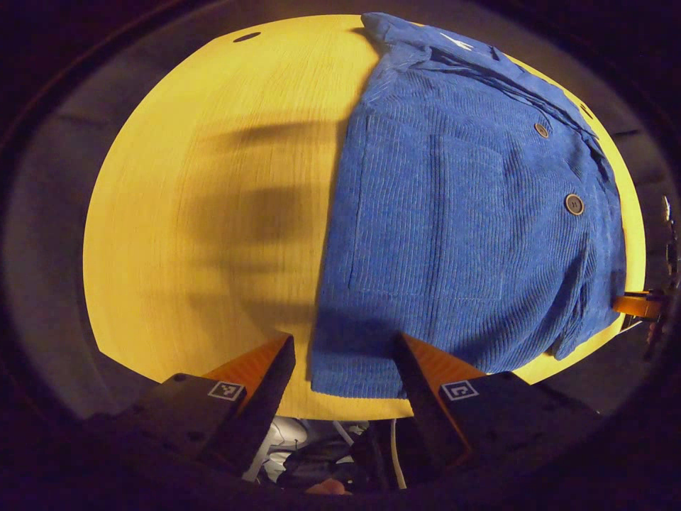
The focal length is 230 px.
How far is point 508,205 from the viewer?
14.0cm

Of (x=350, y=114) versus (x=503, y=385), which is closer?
(x=503, y=385)

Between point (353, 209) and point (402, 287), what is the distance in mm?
67

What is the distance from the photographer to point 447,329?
140mm

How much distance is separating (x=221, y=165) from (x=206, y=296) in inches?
4.79

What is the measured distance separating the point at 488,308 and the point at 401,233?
0.092 meters

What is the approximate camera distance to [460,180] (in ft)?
0.463

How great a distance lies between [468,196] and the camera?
0.142m

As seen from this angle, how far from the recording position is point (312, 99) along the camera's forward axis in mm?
153

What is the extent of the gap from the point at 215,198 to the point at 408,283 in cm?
16.1

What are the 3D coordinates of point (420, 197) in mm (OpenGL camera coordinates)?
(54, 45, -144)

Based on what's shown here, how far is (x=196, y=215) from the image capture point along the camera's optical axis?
15.6cm

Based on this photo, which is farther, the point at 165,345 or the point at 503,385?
the point at 165,345

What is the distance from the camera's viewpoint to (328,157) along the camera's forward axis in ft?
0.495

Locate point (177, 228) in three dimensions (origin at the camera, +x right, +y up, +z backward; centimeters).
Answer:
(-14.0, 2.7, -15.7)

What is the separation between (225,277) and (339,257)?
0.086 meters

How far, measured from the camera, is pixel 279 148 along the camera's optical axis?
0.504 feet

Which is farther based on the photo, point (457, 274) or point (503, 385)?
point (457, 274)

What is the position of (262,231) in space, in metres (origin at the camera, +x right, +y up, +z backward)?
(-0.054, 0.019, -0.151)

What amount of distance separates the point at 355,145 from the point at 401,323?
145mm

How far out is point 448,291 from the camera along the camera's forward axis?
5.51 inches
